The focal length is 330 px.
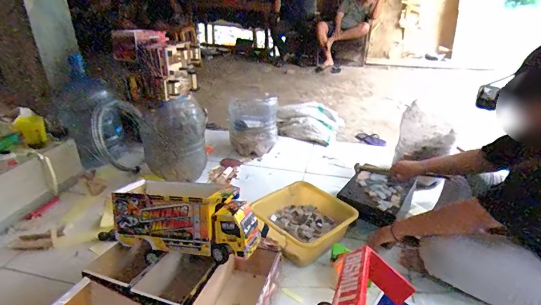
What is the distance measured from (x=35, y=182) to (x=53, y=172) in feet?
0.283

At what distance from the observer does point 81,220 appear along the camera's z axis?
1.275 metres

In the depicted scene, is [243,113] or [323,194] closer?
[323,194]

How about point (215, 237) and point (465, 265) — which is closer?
point (215, 237)

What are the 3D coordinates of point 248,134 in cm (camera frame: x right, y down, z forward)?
(-10.5, -8.6, 159.7)

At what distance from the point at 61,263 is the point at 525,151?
134.3 cm

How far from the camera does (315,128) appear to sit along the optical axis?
1.776 m

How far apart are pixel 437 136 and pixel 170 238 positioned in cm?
105.8

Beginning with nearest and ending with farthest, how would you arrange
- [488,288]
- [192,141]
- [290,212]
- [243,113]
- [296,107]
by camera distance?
[488,288] → [290,212] → [192,141] → [243,113] → [296,107]

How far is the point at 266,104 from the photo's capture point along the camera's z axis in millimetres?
1527

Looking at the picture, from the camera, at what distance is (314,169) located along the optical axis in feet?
4.929

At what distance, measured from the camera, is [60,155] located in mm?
1371

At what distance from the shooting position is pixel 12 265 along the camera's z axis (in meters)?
1.020

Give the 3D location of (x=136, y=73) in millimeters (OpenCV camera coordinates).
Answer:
(-641, -379, 1602)

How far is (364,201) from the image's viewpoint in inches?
42.79

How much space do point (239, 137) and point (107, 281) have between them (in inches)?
38.48

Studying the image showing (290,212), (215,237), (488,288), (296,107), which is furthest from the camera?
(296,107)

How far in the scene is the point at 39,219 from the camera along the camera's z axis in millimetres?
1196

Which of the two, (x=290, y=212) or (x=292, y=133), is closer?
(x=290, y=212)

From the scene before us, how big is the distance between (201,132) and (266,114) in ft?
1.238

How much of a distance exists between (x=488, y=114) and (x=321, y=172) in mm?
1605

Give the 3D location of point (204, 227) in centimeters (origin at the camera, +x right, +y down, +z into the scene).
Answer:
(-15.2, 17.1, 76.1)

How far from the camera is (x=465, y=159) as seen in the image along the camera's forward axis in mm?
1086
